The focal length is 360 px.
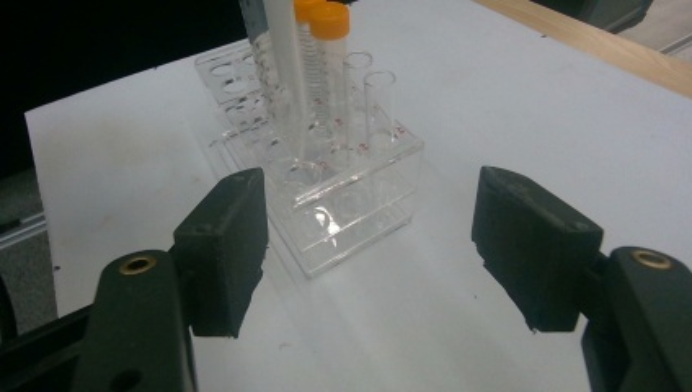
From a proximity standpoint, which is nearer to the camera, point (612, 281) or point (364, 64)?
point (612, 281)

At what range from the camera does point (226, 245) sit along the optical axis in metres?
0.07

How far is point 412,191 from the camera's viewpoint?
9.95 inches

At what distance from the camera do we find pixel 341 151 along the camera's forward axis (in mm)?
187

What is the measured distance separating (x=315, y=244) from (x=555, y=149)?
0.671 feet

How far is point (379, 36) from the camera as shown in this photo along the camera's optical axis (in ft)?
1.31

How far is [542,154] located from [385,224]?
0.14 meters

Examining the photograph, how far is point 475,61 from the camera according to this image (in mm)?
360

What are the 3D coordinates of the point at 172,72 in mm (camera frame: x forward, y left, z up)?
(367, 180, 128)

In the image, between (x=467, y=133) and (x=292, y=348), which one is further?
(x=467, y=133)

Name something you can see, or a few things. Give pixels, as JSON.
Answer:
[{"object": "clear acrylic rack", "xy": [343, 196]}]

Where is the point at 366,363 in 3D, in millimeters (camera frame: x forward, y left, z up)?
(186, -11, -88)

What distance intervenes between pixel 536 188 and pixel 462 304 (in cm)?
13.6

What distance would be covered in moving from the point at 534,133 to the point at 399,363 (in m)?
0.22

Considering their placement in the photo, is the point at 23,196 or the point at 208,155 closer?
the point at 208,155

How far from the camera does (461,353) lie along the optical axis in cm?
18.7

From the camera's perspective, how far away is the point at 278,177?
0.18 m

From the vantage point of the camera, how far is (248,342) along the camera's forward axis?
19.5cm
